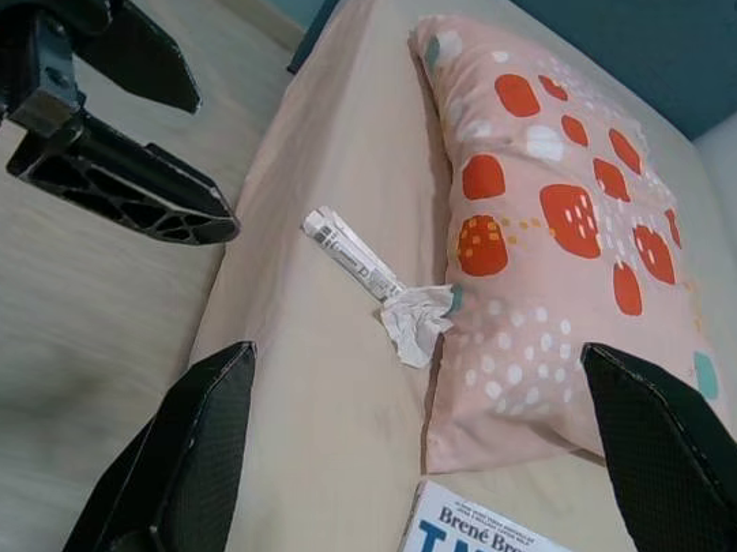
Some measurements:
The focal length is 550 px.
> what depth is the point at 348,179 at
Report lengths in cm. Digits only.
64.2
> What is the Euclidean distance between the point at 398,177 and the point at 450,286 (cm)? Digits only.
17.2
> how far between the point at 348,179 and the point at 312,132
Report lengths in cm. Digits only.
11.0
